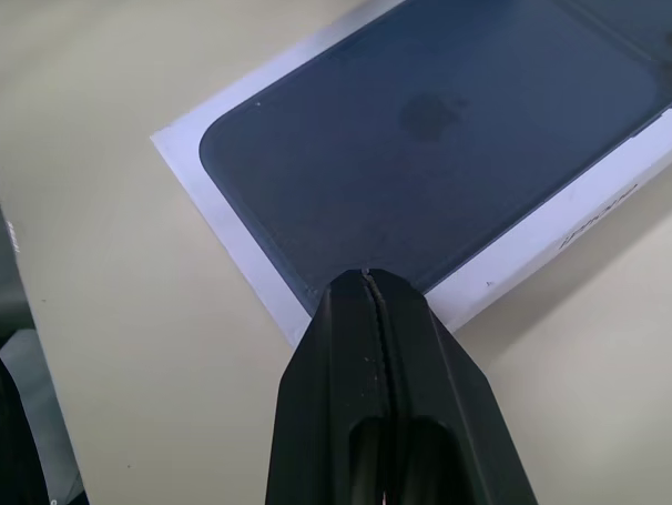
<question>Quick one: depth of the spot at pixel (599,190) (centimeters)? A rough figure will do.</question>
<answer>12 centimeters</answer>
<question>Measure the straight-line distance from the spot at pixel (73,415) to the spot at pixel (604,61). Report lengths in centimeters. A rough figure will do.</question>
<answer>19 centimeters</answer>
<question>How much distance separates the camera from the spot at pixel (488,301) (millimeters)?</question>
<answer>114 millimeters</answer>
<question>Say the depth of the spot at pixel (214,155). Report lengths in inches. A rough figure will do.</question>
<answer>5 inches</answer>
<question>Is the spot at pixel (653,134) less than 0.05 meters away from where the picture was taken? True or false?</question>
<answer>false</answer>
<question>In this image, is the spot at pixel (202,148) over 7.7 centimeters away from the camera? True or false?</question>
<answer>true</answer>
